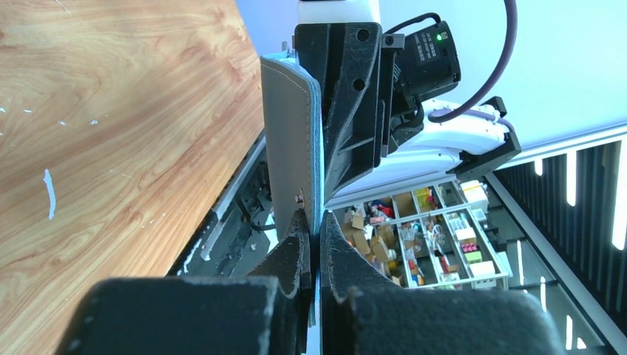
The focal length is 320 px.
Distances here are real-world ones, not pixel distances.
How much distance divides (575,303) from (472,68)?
463.2 cm

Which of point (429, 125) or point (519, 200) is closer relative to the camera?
point (429, 125)

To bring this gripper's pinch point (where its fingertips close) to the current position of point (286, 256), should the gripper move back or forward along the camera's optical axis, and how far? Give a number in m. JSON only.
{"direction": "back", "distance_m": 0.057}

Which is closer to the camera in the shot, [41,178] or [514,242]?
[41,178]

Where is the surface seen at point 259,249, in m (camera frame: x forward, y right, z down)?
(0.454, -0.084, 0.098)

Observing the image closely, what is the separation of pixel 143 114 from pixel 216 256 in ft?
0.56

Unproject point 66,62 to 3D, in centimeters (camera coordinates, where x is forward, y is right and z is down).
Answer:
(24.4, -19.5, -9.1)

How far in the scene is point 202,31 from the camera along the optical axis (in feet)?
1.54

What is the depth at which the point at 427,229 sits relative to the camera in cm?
473.8

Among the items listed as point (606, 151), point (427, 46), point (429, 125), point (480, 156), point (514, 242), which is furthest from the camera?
point (514, 242)

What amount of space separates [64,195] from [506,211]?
5385 mm

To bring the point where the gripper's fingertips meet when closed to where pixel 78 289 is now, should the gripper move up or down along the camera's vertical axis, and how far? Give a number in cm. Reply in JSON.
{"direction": "down", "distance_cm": 5.5}

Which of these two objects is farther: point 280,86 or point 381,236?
point 381,236

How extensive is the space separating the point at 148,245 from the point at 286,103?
0.22 m

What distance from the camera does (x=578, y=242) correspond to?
3.81 m

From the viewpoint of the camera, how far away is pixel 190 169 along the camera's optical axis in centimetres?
35.7

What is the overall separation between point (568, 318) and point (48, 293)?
518.8 cm

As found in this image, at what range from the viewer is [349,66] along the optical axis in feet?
0.68

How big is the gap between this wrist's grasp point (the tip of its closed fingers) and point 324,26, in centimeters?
13.4

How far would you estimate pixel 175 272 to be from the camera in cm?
29.8

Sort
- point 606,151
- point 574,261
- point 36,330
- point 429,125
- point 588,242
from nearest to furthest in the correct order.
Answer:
point 36,330 → point 429,125 → point 606,151 → point 588,242 → point 574,261

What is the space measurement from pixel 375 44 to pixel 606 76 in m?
0.75

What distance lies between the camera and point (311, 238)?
11.2 centimetres

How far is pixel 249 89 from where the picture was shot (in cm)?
58.8

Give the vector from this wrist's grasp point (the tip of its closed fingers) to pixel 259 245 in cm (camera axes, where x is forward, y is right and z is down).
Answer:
(30.4, -8.4, 7.4)

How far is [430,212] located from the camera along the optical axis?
4.84 m

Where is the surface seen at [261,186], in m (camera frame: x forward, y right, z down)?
(0.502, -0.091, 0.010)
